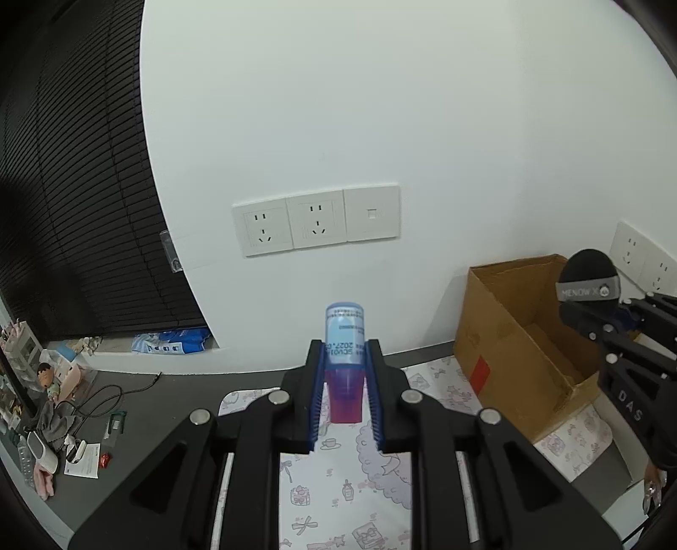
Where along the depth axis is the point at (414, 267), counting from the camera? The camera is 45.7 centimetres from the point at (414, 267).
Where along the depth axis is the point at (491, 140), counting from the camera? The camera is 34.1 centimetres from the point at (491, 140).
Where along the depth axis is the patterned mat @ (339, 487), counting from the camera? The camera is 32.5 centimetres from the patterned mat @ (339, 487).
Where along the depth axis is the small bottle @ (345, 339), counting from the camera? The camera is 11.8 centimetres from the small bottle @ (345, 339).
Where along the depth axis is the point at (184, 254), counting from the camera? The camera is 38.5 centimetres from the point at (184, 254).
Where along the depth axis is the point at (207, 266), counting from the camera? The camera is 40.3 centimetres from the point at (207, 266).
